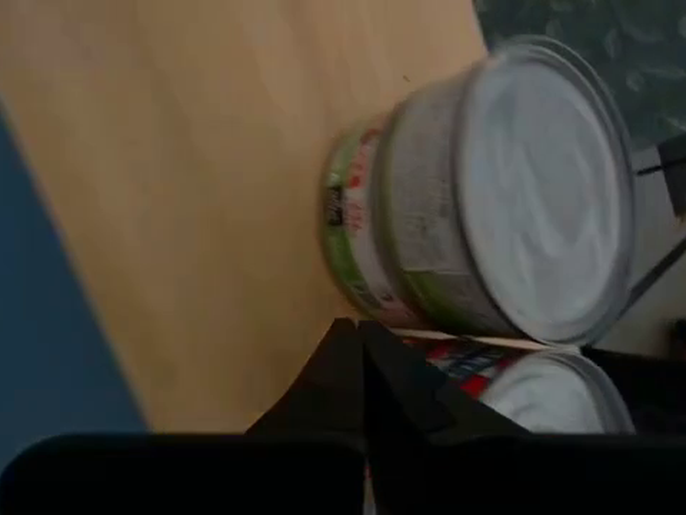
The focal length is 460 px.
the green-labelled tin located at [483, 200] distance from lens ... 0.115 m
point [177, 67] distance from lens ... 0.137 m
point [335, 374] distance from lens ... 0.075 m
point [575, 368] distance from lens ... 0.133 m
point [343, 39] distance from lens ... 0.172 m
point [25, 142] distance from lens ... 0.115 m
